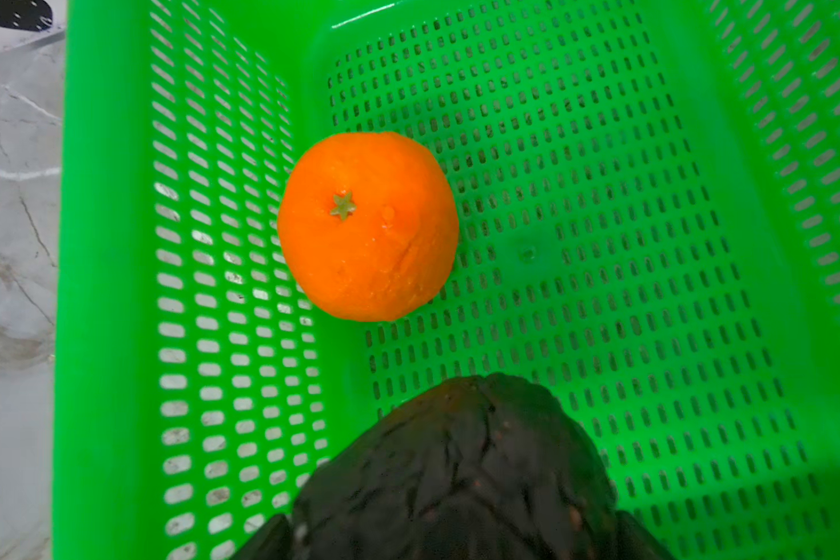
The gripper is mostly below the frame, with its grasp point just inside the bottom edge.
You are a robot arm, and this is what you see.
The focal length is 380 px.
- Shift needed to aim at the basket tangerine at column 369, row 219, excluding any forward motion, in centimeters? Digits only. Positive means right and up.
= [-3.0, 5.4]
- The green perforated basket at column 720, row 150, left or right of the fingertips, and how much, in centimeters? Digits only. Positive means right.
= 12.0
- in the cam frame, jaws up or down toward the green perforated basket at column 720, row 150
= up
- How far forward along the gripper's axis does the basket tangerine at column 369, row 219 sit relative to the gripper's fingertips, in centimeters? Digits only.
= 7.5
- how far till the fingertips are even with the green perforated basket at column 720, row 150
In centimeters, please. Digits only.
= 12.3
